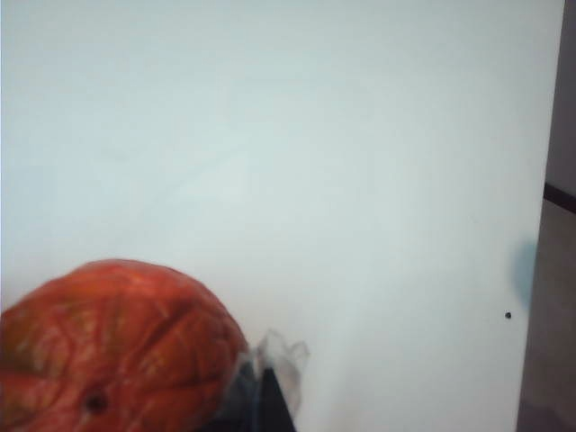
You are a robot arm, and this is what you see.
The scene depth at the surface at column 506, row 235 is 22.5cm.
In this image, the depth of the surface at column 194, row 202 is roughly 19.1cm.
The distance between the camera and the surface at column 128, row 364 comes out to 9.0cm.
The 3D distance between the surface at column 328, row 416 and the surface at column 258, row 328 comes to 4.3cm.
Out of the surface at column 258, row 328 and the surface at column 466, row 220, the one further from the camera is the surface at column 466, row 220.
